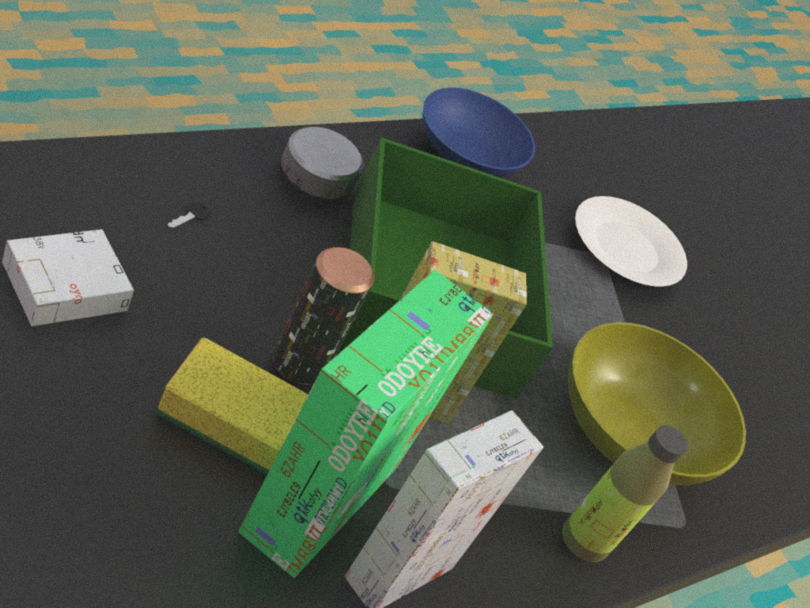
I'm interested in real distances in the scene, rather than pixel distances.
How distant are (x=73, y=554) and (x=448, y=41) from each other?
2.52 meters

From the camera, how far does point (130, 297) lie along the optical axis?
1.08 m

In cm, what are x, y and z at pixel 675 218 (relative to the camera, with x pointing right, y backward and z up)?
(34.4, -154.8, 10.9)

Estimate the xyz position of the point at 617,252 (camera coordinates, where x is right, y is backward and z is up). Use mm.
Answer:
(251, -1440, 60)

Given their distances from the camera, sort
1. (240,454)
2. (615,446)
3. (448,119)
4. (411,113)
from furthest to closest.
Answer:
1. (411,113)
2. (448,119)
3. (615,446)
4. (240,454)

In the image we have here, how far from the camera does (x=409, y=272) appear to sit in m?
1.27

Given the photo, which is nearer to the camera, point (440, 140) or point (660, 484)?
point (660, 484)

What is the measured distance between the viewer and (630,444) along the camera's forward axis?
1222mm

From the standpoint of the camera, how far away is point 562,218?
4.765 ft

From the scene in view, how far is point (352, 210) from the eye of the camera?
131.5 centimetres

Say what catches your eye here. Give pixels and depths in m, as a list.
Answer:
- can [323, 314]: 1.050 m
- bowl [477, 131]: 1.498 m

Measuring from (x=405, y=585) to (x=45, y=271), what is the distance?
40.9cm

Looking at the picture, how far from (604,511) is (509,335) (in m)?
0.19

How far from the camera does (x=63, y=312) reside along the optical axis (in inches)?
41.44

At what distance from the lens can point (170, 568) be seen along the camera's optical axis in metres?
0.94

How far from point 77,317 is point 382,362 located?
0.34m

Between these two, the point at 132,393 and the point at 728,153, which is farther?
the point at 728,153

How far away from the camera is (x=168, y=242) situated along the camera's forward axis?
1.18 meters
